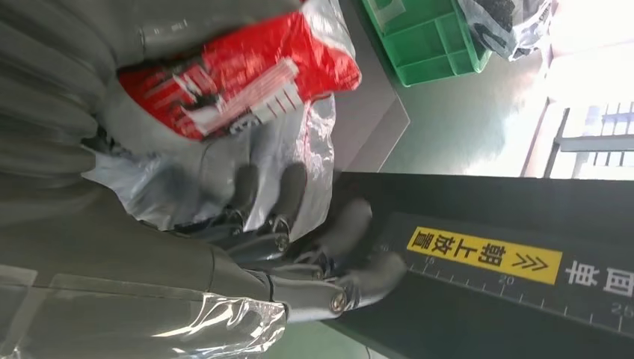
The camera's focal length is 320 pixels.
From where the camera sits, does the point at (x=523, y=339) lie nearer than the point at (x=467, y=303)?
Yes.
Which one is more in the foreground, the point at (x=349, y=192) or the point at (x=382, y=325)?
The point at (x=382, y=325).
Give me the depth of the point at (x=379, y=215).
10.4 inches.
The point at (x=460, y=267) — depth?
7.8 inches.
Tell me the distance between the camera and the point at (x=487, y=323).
6.7 inches.
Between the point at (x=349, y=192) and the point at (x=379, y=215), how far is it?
1.9 inches.
